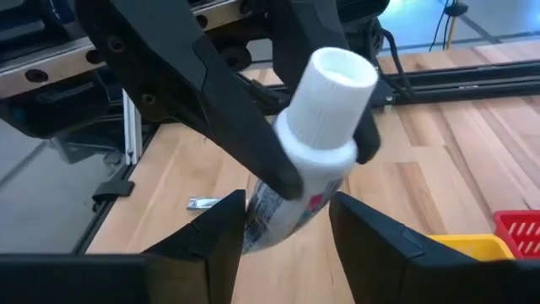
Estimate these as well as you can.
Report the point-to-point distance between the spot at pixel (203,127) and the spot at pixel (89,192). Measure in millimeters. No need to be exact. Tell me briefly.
About 431 mm, straight-line.
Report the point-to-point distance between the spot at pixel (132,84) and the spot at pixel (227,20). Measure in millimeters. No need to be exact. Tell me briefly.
About 47 mm, straight-line.
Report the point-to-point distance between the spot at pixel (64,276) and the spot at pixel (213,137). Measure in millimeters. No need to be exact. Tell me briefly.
About 64 mm, straight-line.
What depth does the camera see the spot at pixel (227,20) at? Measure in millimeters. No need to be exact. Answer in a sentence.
The spot at pixel (227,20) sits about 115 mm away.
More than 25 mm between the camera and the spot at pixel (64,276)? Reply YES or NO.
YES
